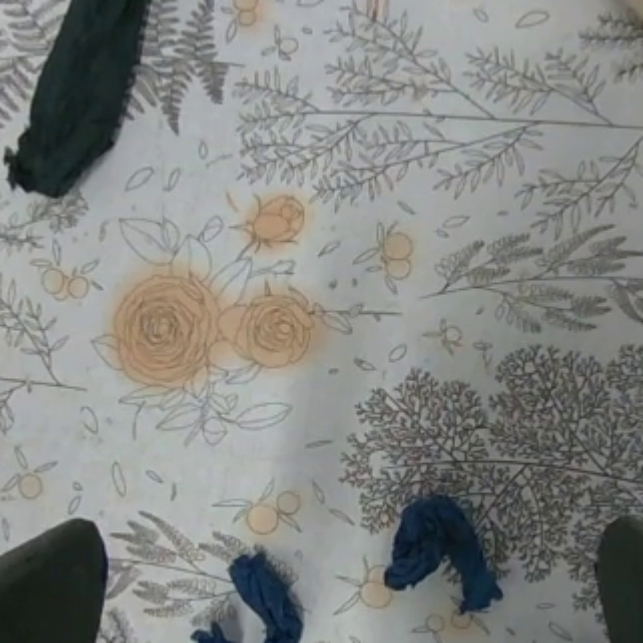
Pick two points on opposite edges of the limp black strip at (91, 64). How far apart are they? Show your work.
Real size ≈ 3.1 cm
Endpoints: (50, 47), (133, 82)
Size in the image = √((133 − 50)² + (82 − 47)²) = 90 px
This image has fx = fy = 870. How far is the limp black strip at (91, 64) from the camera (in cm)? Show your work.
Depth = focal length × real size ÷ size in the image = 870 × 3.1 ÷ 90 = 30.0 cm
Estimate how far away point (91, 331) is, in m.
0.321
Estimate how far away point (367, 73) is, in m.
0.310
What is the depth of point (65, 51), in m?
0.311
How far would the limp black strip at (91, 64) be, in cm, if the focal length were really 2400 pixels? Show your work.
Depth = focal length × real size ÷ size in the image = 2400 × 3.1 ÷ 90 = 82.7 cm
